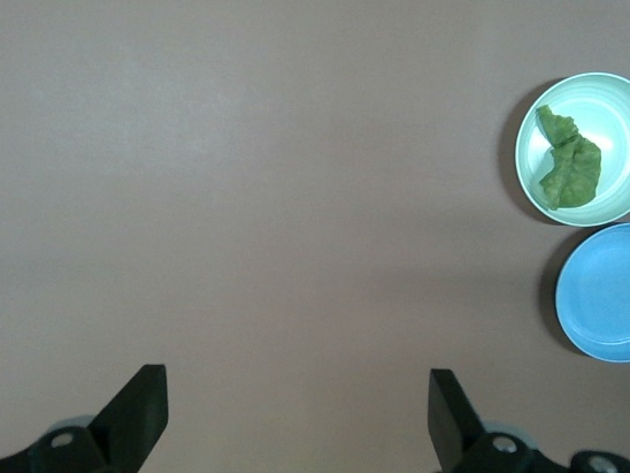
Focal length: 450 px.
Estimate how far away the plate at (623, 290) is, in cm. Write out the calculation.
Actual size ≈ 19.5 cm
Edge pixels: (623, 223), (623, 361)
Apparent size = 361 - 223 = 138 px
Depth = focal length × actual size / apparent size = 450 × 19.5 / 138 = 63.6 cm
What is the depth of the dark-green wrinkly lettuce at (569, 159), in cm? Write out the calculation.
Actual size ≈ 11.7 cm
Edge pixels: (568, 118), (571, 206)
Apparent size = √((571 - 568)² + (206 - 118)²) = 88 px
Depth = focal length × actual size / apparent size = 450 × 11.7 / 88 = 59.8 cm
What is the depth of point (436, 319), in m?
0.627
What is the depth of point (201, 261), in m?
0.609
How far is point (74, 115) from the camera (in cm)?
57.8
